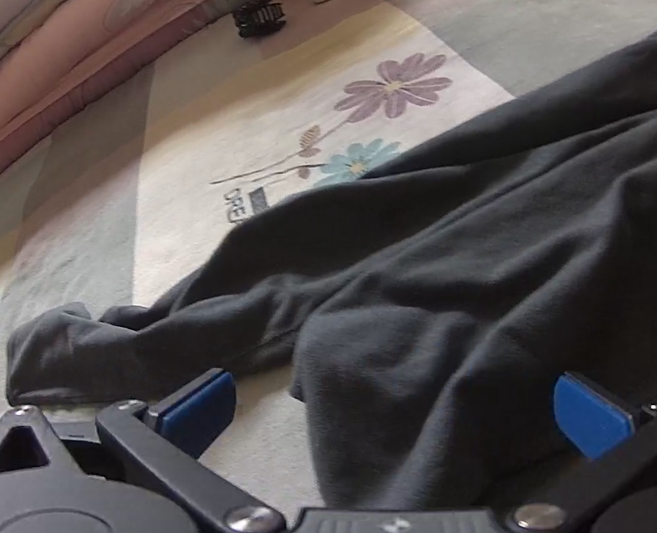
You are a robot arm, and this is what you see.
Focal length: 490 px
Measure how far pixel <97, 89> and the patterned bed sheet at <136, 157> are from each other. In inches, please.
roughly 13.7 inches
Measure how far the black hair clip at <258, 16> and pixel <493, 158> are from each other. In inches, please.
roughly 18.6 inches
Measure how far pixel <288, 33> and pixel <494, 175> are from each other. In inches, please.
roughly 16.8 inches
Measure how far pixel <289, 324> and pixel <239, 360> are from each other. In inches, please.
roughly 1.5 inches
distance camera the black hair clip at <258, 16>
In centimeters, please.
Around 61.8 centimeters.
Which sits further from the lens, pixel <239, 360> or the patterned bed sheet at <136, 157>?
The patterned bed sheet at <136, 157> is the farther one.
